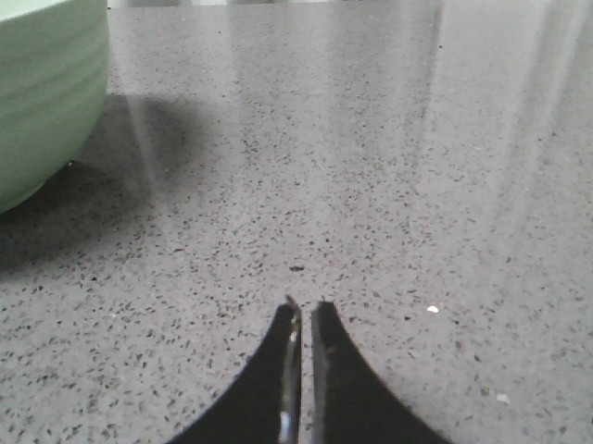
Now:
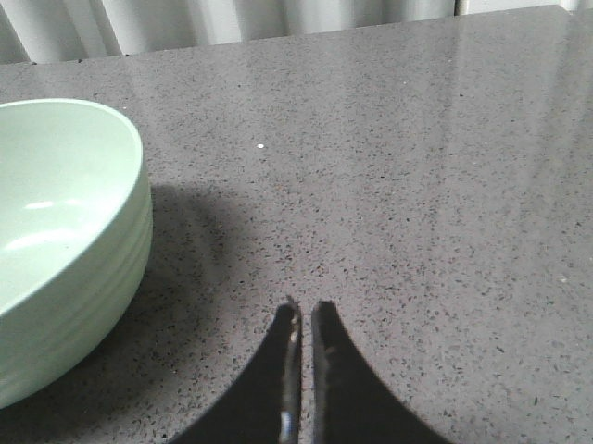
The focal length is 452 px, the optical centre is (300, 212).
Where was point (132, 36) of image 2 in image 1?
out of view
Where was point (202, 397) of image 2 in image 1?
[143, 249]
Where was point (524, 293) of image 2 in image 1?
[499, 180]
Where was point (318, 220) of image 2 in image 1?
[289, 125]
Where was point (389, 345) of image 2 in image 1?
[355, 214]
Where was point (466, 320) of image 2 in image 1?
[437, 198]
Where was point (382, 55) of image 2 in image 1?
[365, 19]
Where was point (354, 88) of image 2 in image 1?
[335, 38]
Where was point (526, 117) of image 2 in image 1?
[504, 62]
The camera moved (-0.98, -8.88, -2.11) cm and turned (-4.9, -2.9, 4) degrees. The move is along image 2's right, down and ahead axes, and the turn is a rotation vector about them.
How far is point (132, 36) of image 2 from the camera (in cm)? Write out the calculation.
Same point in image 1: out of view, so can't triangulate
Estimated depth: about 59.7 cm
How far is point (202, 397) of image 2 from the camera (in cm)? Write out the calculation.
Same point in image 1: (143, 249)
Lens distortion: small
Without the rotation = (143, 249) rotated by (4.9, 2.9, -4) degrees = (170, 220)
Disparity in y = 220 - 397 = -177 px
Pixels from centre = 220 - 212 = 8 px
Depth = (focal length * move down - pixels from centre * move ahead) / disparity = (452 * (-8.88) - 8 * (-2.11)) / (-177) = (-4013.76 - (-16.88)) / (-177) = -3996.88 / (-177) = 22.6 cm
